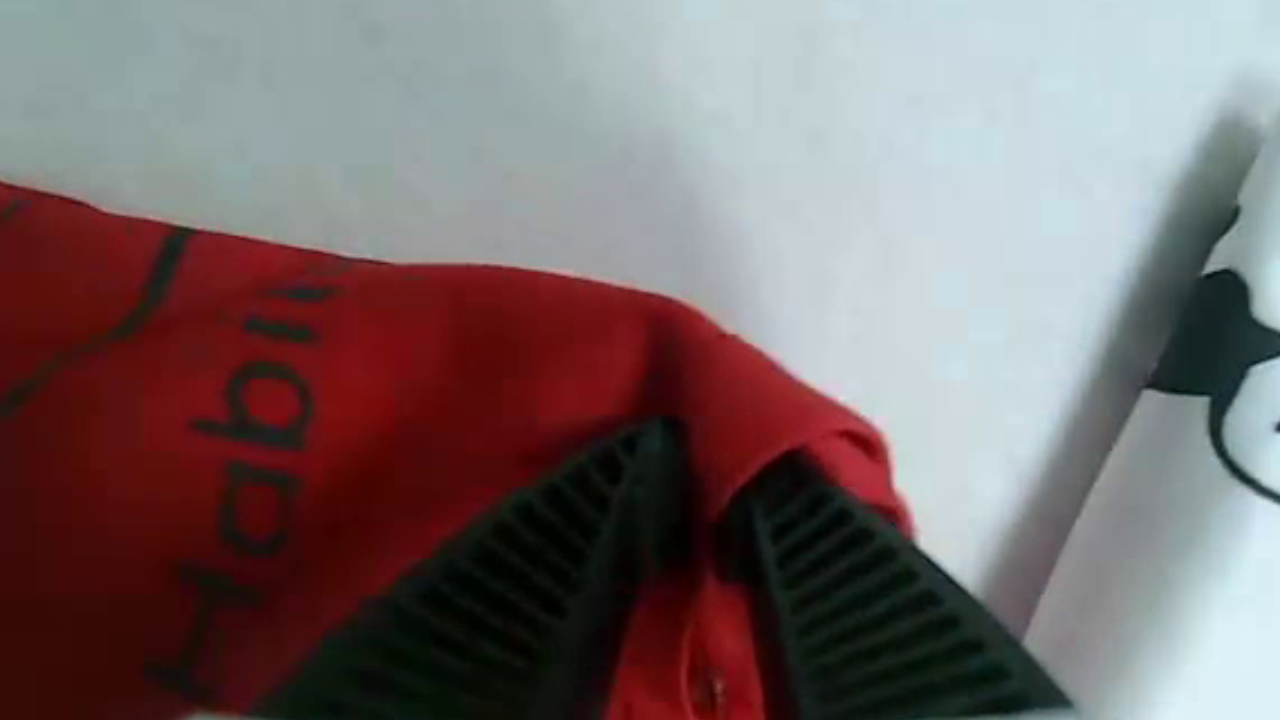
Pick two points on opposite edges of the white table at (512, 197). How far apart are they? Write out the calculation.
Actual size ≈ 19.1 cm
Opposite edges: (77, 197), (1229, 197)
Apparent size = 1229 − 77 = 1152 px
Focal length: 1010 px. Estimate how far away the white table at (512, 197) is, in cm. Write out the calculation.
Depth = focal length × actual size ÷ apparent size = 1010 × 19.1 ÷ 1152 = 16.7 cm
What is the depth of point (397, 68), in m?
0.165
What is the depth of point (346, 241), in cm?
16.8
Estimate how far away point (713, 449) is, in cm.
12.6
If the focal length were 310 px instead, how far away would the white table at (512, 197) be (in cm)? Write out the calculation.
Depth = focal length × actual size ÷ apparent size = 310 × 19.1 ÷ 1152 = 5.1 cm
